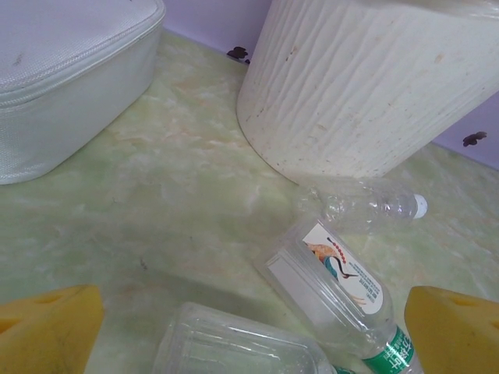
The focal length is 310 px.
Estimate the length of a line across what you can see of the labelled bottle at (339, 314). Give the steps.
True span ≈ 7.0 cm
Edge pixels: (315, 336), (379, 279)
Span in the image = sqrt((379 - 315)^2 + (336 - 279)^2) = 86 px
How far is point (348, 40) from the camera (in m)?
0.231
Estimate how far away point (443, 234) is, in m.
0.413
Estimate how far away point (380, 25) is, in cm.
21.3
